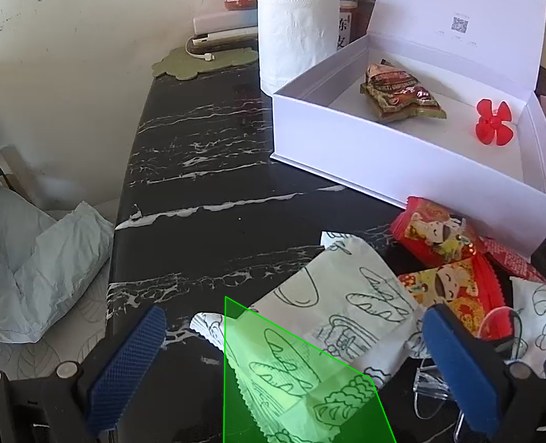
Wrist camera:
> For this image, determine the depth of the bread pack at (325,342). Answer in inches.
4.2
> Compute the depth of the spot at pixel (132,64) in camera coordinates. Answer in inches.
18.7
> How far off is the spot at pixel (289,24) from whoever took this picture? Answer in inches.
10.0
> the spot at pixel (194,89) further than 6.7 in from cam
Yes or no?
yes
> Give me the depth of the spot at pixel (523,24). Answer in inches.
8.8
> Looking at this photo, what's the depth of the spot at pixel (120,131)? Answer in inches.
22.4
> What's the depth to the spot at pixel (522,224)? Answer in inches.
6.2
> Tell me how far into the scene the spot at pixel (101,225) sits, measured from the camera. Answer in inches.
21.0
